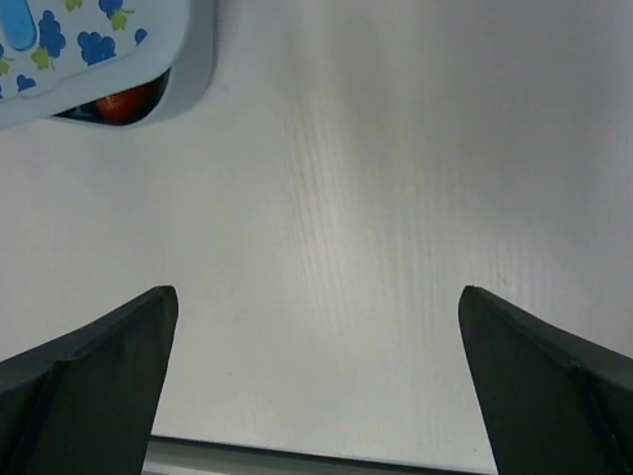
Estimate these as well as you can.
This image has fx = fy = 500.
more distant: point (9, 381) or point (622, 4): Point (622, 4).
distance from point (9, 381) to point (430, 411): 25.0cm.
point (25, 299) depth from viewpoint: 36.9cm.
